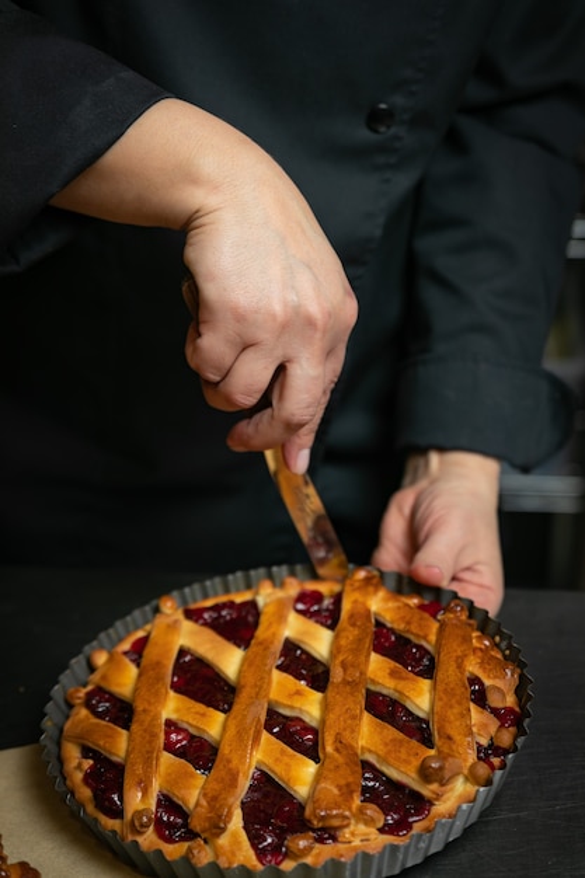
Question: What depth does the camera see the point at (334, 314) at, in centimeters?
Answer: 83.2 centimeters

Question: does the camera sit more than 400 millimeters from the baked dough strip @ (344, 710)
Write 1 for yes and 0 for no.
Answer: 1

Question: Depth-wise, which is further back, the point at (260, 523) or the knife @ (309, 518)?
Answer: the point at (260, 523)

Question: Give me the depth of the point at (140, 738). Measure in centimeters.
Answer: 84.4 centimeters

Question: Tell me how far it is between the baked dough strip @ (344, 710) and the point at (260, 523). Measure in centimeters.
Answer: 32.7 centimeters

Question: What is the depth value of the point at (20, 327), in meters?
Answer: 1.093 meters

